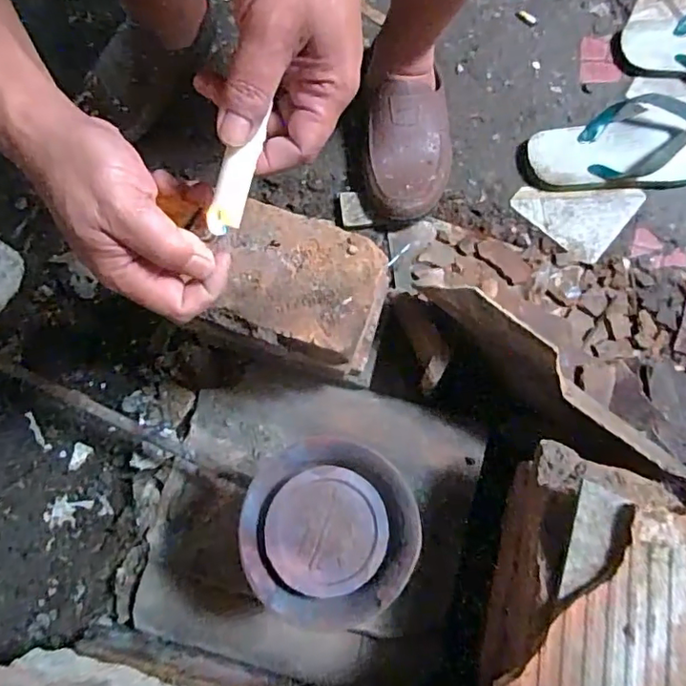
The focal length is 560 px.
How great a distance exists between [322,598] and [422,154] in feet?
1.615

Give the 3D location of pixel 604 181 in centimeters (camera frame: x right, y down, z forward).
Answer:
(33.1, -20.5, 68.7)

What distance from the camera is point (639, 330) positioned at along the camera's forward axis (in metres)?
0.643

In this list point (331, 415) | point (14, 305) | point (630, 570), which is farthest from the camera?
point (14, 305)

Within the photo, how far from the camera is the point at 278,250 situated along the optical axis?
0.453m

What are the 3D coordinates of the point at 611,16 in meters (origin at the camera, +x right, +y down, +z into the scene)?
(0.387, -0.471, 0.770)

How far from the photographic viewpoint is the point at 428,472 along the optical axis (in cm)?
57.6

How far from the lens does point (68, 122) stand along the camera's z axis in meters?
0.284

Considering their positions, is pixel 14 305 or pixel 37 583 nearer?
pixel 37 583

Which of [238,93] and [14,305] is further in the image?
[14,305]

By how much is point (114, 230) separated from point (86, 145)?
45 millimetres

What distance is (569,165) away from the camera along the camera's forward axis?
689 millimetres

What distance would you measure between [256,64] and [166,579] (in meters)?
0.478

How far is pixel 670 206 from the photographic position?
69.5 cm

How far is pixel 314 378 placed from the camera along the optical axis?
0.589 metres

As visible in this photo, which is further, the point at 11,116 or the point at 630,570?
the point at 630,570

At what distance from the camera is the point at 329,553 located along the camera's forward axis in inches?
16.66

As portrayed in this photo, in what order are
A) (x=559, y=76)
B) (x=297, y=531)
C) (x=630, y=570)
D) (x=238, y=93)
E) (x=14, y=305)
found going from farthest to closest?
(x=559, y=76) > (x=14, y=305) > (x=297, y=531) > (x=630, y=570) > (x=238, y=93)

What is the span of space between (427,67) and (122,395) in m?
0.525

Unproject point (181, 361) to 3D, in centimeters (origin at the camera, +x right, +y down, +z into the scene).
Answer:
(-17.8, 1.9, 63.0)

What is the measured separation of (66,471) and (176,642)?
0.215m

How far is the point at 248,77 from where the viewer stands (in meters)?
0.263

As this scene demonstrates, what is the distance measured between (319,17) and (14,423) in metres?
0.578
